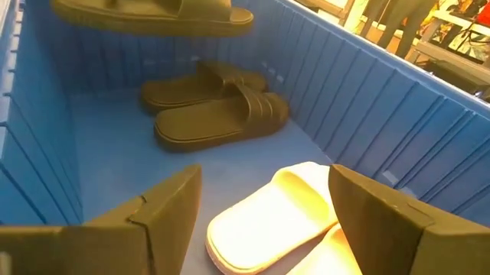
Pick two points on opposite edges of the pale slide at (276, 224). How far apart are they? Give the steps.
Actual size ≈ 8.4 cm
Edges: (256, 191), (292, 249)
Size in pixels = √((292 − 256)² + (249 − 191)²) = 68 px
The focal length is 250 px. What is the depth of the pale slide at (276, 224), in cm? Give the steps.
Depth = focal length × actual size ÷ size in pixels = 250 × 8.4 ÷ 68 = 30.9 cm
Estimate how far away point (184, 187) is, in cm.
7.8
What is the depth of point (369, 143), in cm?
37.9
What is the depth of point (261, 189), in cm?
34.0
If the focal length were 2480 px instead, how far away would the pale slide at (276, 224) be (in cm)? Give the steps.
Depth = focal length × actual size ÷ size in pixels = 2480 × 8.4 ÷ 68 = 306.4 cm
